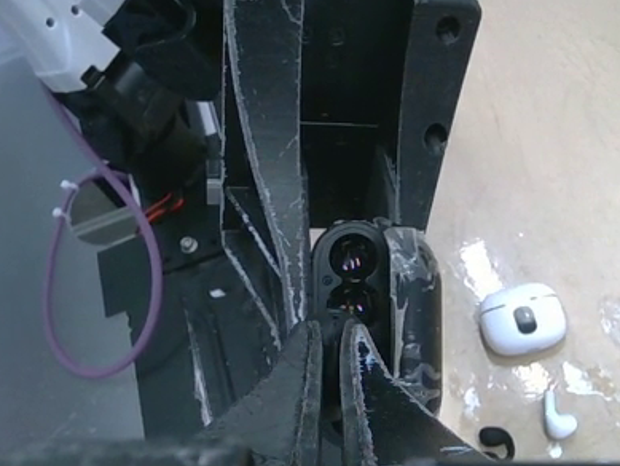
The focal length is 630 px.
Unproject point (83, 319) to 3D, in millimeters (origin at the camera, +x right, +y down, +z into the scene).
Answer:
(-183, 71, 513)

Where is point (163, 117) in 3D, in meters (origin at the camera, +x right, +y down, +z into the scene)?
(-0.106, -0.084, 0.466)

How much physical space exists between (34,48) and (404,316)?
0.349 metres

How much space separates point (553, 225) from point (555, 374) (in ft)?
0.371

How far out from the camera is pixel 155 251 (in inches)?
18.66

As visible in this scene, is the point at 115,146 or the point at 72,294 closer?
the point at 115,146

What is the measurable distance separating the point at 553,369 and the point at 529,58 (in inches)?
11.01

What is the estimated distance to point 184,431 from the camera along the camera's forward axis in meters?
0.438

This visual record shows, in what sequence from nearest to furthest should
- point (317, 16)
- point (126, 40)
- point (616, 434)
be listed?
point (317, 16) → point (126, 40) → point (616, 434)

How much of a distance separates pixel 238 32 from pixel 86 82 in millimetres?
274

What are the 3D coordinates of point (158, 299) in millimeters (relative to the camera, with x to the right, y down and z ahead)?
(-108, 48, 452)

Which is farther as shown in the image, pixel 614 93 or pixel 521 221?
pixel 614 93

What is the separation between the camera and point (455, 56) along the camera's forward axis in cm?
19.0

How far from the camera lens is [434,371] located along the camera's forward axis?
0.545 ft

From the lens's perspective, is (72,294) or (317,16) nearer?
(317,16)

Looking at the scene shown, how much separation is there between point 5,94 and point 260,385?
698mm

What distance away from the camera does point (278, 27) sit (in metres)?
0.179

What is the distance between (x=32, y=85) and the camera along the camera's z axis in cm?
69.2

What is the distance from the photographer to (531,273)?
43.7 centimetres

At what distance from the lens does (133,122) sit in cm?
44.2

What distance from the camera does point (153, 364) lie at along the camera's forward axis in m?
0.472

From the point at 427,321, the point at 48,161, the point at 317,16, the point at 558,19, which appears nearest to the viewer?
the point at 427,321
